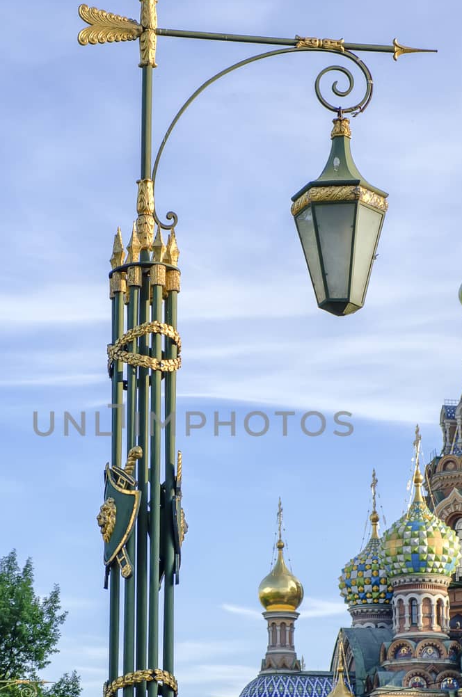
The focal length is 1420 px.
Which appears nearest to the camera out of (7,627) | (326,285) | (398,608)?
(326,285)

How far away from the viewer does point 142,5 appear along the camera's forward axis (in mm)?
7939

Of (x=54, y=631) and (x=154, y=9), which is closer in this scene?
(x=154, y=9)

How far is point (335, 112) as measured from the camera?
7.80 metres

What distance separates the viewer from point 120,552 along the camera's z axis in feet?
23.0

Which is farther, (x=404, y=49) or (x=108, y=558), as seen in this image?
(x=404, y=49)

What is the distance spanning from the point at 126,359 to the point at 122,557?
1.05 metres

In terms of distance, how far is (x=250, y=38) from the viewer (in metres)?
7.92

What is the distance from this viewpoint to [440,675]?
7177 centimetres

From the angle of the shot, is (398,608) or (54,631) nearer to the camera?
(54,631)

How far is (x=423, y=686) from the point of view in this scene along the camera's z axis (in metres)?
71.6

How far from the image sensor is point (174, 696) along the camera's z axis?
22.8 ft

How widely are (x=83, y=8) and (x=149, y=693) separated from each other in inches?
148

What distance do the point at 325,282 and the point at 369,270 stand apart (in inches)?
9.9

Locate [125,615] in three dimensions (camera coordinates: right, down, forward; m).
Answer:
(-0.52, 1.32, 6.92)

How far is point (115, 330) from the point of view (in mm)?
7621

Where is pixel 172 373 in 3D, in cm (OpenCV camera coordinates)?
(-31, 13, 749)

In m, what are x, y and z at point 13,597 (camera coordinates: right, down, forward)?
(-7.11, 8.14, 45.93)

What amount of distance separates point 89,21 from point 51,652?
4005cm

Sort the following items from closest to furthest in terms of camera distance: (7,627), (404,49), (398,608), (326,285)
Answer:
(326,285) → (404,49) → (7,627) → (398,608)

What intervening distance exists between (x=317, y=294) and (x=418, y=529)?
231ft

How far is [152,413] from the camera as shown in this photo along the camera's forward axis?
741 cm

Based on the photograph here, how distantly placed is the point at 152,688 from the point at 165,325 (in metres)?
1.89
